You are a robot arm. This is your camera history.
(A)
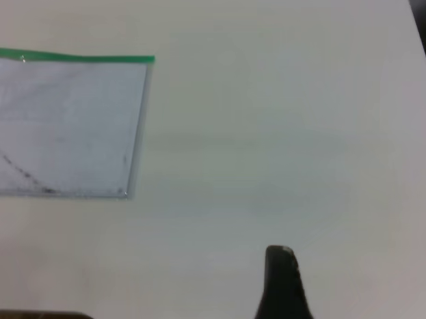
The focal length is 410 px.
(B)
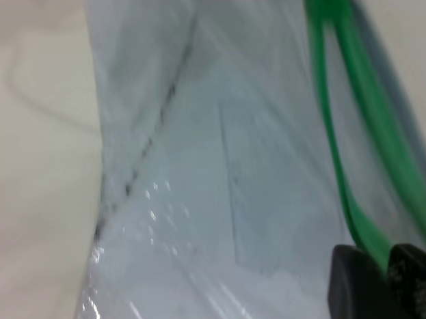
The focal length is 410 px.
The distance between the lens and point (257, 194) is 29 cm.
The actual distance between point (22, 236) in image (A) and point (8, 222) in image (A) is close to 3 cm.
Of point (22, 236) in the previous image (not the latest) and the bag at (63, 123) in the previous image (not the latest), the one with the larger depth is the bag at (63, 123) in the previous image (not the latest).
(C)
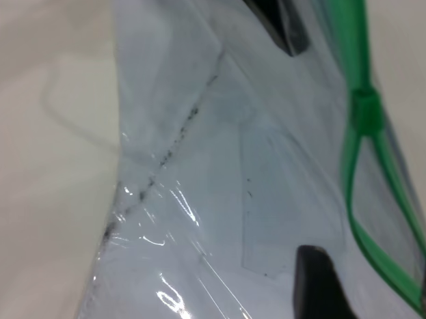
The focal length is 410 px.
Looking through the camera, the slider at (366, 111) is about 31 cm away.
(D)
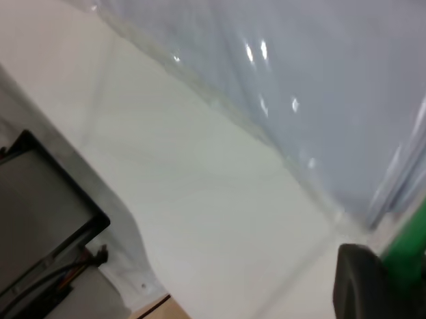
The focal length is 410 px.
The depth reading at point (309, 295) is 24 cm.
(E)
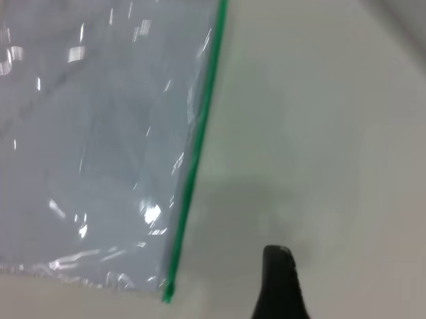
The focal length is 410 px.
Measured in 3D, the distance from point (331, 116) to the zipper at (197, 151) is 17 cm.
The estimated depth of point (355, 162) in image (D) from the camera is 20 cm.
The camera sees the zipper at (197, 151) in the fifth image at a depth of 48 cm.
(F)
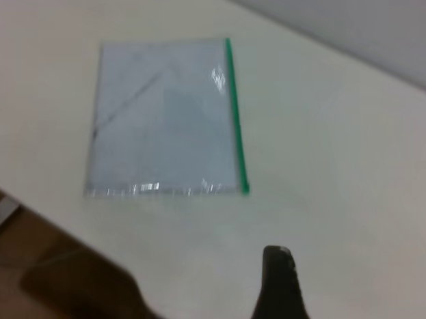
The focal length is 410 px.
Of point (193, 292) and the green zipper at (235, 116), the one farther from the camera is the green zipper at (235, 116).
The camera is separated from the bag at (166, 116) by 67 cm.
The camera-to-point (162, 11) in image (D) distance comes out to 20 cm.
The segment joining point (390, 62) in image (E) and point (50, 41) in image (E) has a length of 40 cm.
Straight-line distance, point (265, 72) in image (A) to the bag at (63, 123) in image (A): 29 cm.
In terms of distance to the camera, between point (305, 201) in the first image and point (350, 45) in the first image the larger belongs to point (350, 45) in the first image.
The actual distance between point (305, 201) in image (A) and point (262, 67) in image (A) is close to 22 cm.
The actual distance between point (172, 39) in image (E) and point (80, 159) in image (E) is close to 17 cm.
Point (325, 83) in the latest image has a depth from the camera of 76 cm.
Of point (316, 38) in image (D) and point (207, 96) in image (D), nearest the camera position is point (316, 38) in image (D).
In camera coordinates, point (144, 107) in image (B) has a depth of 32 cm.
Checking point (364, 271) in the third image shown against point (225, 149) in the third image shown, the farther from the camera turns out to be point (225, 149) in the third image shown.
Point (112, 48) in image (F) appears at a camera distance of 74 cm.
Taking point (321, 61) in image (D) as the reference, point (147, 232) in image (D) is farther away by 9 cm.
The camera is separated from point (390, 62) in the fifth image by 52 cm.
